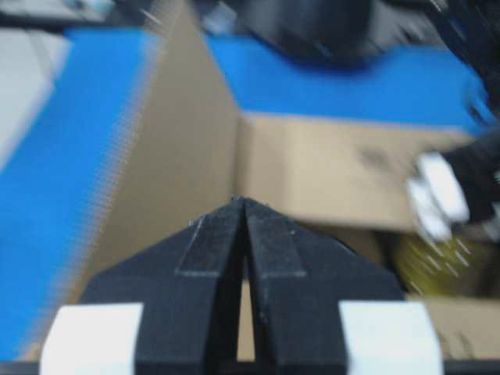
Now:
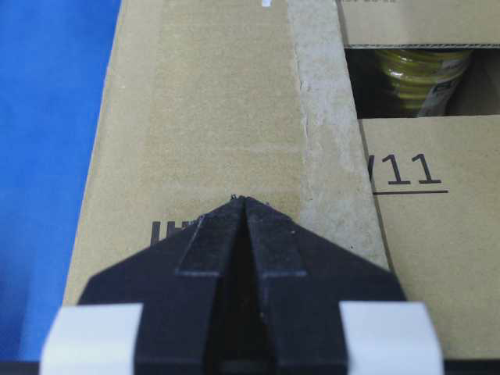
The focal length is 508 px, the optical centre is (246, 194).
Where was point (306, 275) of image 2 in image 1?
on the gripper
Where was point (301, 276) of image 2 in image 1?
on the gripper
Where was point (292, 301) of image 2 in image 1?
on the gripper
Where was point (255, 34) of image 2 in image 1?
hidden
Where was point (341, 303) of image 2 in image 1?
on the gripper
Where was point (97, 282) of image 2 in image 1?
on the gripper
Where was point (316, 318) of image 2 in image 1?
on the gripper
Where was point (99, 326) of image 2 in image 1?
on the gripper
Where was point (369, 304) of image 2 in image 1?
on the gripper
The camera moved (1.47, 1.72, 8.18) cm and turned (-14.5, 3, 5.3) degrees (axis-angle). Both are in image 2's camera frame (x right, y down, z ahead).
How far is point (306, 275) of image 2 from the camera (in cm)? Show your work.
Match in image 1: it moves with the camera, so can't triangulate
Depth by eye ≈ 8.6 cm
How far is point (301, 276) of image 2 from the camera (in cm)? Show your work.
Match in image 1: it moves with the camera, so can't triangulate
Depth by eye ≈ 8.6 cm
